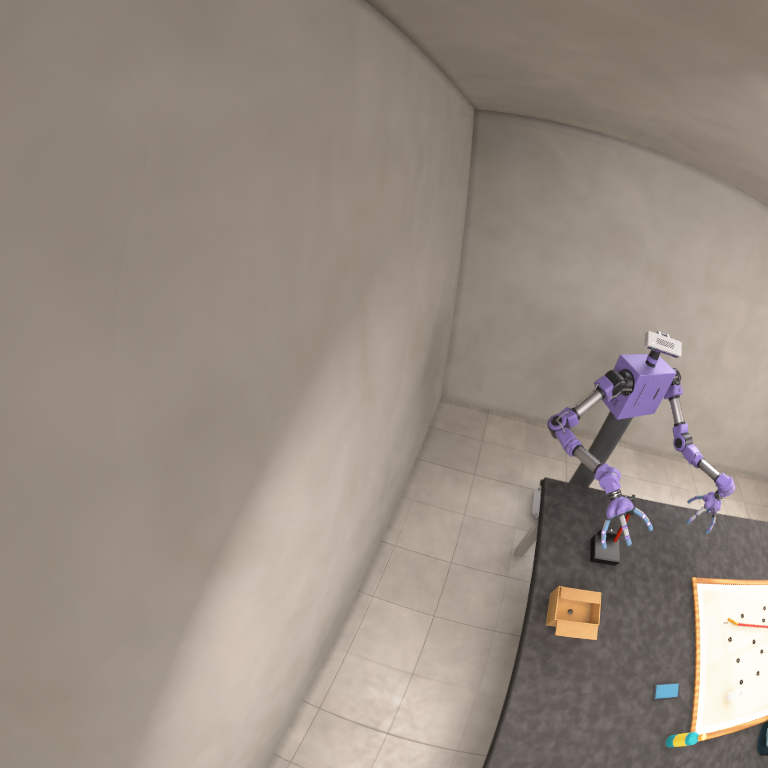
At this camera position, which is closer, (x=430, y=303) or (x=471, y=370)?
(x=430, y=303)

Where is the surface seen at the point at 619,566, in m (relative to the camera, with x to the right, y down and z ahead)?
(1.174, 0.910, 1.273)

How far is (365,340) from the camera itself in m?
1.01

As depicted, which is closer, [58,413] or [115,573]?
[58,413]

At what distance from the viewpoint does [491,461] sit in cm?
276.3

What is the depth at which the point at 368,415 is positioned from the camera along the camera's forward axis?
4.012 feet

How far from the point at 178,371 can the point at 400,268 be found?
0.92 m

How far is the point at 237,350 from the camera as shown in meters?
0.49

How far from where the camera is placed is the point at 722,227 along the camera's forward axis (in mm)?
1486

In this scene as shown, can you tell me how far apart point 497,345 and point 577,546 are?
1856mm

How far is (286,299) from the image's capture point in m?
0.58

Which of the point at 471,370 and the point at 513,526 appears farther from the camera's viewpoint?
the point at 471,370

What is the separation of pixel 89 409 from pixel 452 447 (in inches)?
110.92

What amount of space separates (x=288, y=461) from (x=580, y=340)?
103.45 inches

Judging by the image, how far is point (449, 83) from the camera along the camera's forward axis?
1146mm

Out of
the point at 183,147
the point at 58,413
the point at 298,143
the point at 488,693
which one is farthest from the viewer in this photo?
the point at 488,693

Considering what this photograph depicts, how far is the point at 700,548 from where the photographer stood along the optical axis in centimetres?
123.9

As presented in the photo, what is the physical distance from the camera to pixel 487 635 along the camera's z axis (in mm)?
1639

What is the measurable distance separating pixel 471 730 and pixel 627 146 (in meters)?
3.73

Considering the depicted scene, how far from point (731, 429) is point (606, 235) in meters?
2.50

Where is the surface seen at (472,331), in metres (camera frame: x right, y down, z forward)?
(0.760, -0.451, 2.878)

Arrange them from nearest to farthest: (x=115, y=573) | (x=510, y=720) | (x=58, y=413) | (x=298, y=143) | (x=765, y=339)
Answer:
1. (x=58, y=413)
2. (x=115, y=573)
3. (x=298, y=143)
4. (x=510, y=720)
5. (x=765, y=339)

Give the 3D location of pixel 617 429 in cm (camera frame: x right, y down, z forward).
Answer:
(136.4, 26.6, 168.9)
